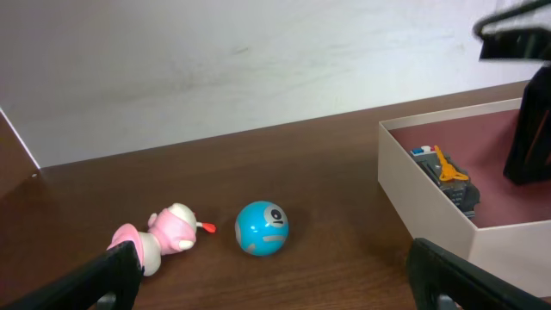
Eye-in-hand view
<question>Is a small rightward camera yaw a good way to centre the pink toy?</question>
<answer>no</answer>
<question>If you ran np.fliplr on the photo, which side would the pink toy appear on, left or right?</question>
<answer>right</answer>
